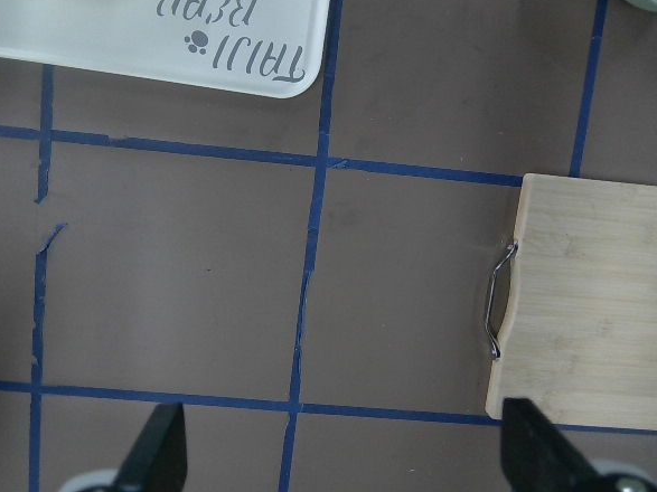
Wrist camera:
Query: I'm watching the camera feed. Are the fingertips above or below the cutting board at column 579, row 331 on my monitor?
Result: below
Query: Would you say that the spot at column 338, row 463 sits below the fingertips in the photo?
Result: yep
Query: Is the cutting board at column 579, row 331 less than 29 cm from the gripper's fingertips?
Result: nope
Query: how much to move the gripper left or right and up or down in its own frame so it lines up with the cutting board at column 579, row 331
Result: right: 24.8 cm, down: 7.8 cm
